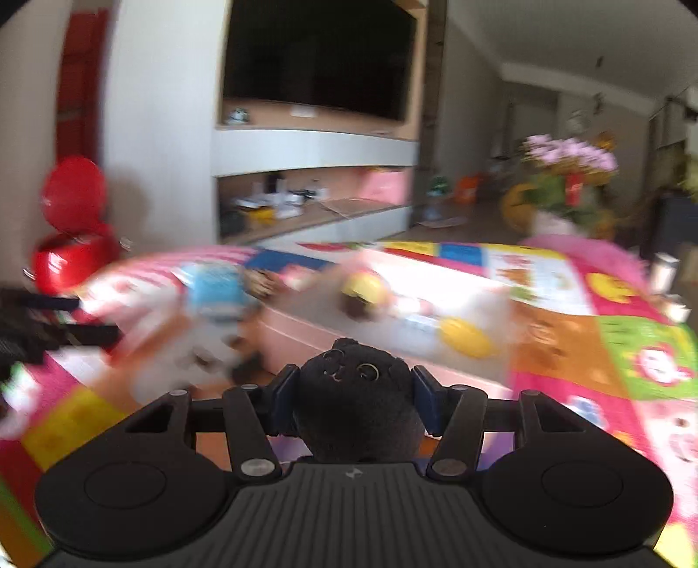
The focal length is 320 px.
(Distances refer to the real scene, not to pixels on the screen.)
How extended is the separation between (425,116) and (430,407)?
270.1 cm

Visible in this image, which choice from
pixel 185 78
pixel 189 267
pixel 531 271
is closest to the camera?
pixel 189 267

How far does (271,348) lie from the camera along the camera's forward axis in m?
0.276

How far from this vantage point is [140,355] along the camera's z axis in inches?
11.13

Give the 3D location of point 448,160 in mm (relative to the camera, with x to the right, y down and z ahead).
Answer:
(1130, -1600, 3530)

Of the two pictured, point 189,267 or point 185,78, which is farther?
point 185,78

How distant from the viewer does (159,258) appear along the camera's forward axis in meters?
0.494

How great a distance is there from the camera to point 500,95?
427.3 centimetres

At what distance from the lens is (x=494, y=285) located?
356 mm

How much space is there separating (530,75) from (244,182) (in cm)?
517.3

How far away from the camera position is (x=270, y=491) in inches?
1.92

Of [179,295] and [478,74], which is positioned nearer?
[179,295]

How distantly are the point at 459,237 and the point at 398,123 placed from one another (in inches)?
40.61

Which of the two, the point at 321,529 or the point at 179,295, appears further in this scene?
the point at 179,295

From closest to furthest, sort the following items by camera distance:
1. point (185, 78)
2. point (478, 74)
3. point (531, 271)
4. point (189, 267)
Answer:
1. point (189, 267)
2. point (531, 271)
3. point (185, 78)
4. point (478, 74)

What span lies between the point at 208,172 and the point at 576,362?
1.281 meters

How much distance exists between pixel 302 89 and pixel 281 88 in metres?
0.140

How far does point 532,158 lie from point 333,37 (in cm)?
125.2

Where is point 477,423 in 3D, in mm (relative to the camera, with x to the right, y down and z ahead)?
(31, 32, 73)

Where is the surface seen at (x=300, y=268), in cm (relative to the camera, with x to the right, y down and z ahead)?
(-6.9, -3.4, 42.1)

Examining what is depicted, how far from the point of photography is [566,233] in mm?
1012

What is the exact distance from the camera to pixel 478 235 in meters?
2.669

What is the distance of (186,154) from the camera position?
3.319ft
